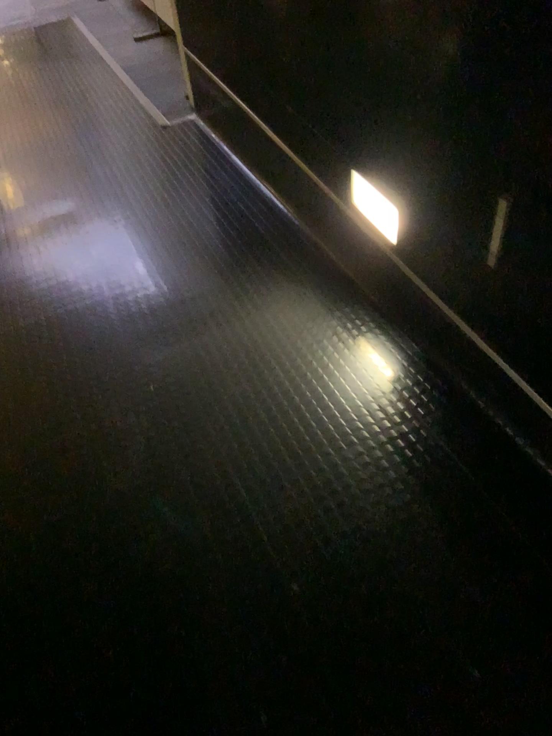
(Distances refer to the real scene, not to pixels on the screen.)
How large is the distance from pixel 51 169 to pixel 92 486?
1977mm

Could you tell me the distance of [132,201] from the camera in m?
2.65

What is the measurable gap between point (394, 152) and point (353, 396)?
641 mm

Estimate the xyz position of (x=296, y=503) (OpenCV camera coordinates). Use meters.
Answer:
(0.05, 0.34, 1.45)

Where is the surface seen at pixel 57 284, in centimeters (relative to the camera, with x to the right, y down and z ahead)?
(-80, -28, 225)

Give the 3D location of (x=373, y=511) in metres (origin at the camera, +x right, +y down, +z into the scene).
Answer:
(0.23, 0.35, 1.41)

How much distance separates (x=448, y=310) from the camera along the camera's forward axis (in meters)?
1.57

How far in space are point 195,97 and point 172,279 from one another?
1.39 metres

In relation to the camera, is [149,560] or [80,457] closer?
[149,560]

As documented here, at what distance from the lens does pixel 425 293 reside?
1.64m

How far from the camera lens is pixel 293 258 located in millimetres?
2191

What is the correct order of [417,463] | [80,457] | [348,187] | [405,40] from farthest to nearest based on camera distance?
[348,187] → [80,457] → [417,463] → [405,40]

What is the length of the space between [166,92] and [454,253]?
3063 millimetres

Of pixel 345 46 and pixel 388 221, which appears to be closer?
pixel 345 46

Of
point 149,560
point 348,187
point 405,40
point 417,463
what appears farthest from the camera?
point 348,187

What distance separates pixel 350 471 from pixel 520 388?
17.3 inches

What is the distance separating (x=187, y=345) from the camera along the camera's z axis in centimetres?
192

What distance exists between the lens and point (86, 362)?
1.91 meters

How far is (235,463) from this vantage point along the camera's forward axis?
1.55 meters

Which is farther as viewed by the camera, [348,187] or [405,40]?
[348,187]

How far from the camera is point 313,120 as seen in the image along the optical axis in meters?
1.90

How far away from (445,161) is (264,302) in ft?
2.73

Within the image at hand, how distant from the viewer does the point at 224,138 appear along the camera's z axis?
9.37 ft
